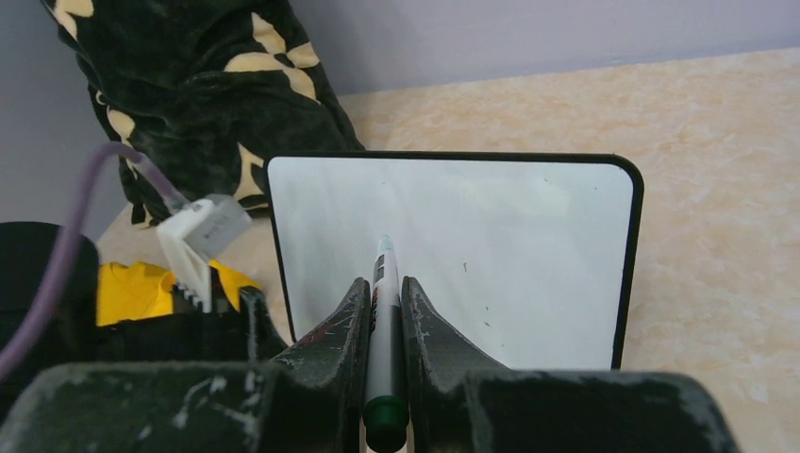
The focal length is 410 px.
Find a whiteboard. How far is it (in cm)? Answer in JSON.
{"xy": [509, 226], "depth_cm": 29.4}
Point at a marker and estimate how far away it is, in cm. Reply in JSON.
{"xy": [384, 392], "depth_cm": 8.9}
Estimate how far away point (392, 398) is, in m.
0.087
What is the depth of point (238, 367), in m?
0.035
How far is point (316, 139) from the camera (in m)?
0.544
